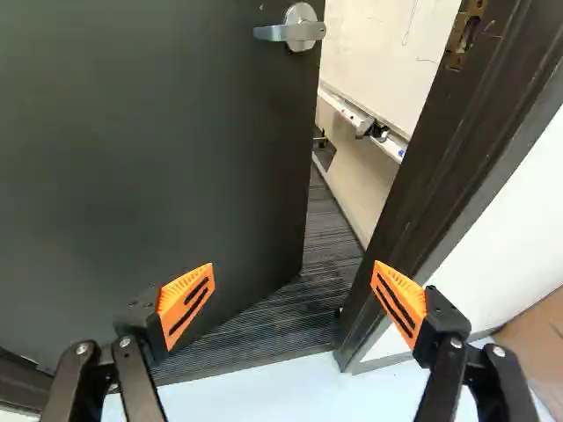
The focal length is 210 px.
Question: Do you think the spot at pixel (x=252, y=206) or the handle near (x=300, y=31) is closer to the camera?
Answer: The handle near (x=300, y=31).

Question: What is the direct line distance between the door near (x=150, y=167) and the handle near (x=300, y=31)?
Answer: 39.8 centimeters.

Question: which one closer to camera, the spot at pixel (x=428, y=191) or the door near (x=150, y=167)?
Answer: The spot at pixel (x=428, y=191).

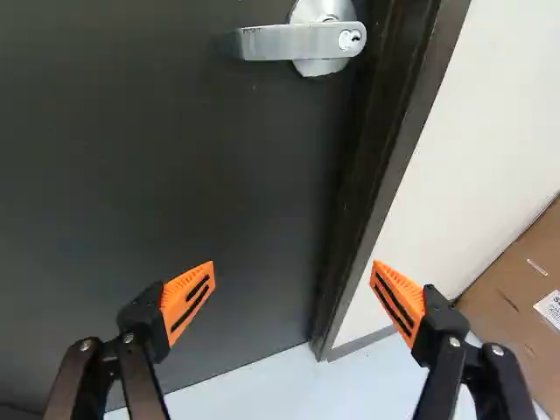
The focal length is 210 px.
Question: Do you think the spot at pixel (x=179, y=258) or the lever handle near (x=303, y=41) is closer to the camera?
Answer: The lever handle near (x=303, y=41).

Question: What is the direct line distance between the lever handle near (x=303, y=41) and the spot at pixel (x=421, y=345)?
Answer: 24.1 centimeters.

Question: which one closer to camera, the spot at pixel (x=129, y=115) or the spot at pixel (x=425, y=23)?
Answer: The spot at pixel (x=425, y=23).

